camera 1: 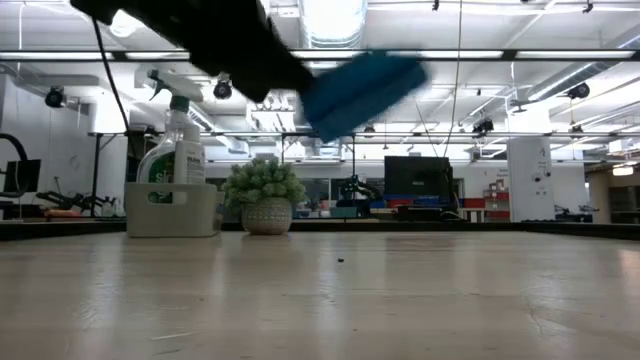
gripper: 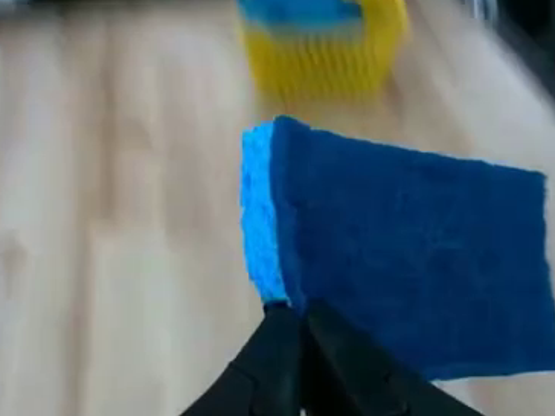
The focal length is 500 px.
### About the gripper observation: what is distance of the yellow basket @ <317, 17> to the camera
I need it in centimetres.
approx. 32.3 cm

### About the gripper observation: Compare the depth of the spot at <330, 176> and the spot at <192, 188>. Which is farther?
the spot at <192, 188>

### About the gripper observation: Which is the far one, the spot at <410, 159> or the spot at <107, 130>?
the spot at <107, 130>

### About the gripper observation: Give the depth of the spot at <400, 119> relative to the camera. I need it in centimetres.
approx. 33.3 cm

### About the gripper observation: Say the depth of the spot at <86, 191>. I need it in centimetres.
approx. 29.8 cm

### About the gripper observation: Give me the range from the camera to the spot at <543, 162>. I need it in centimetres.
approx. 30.5 cm

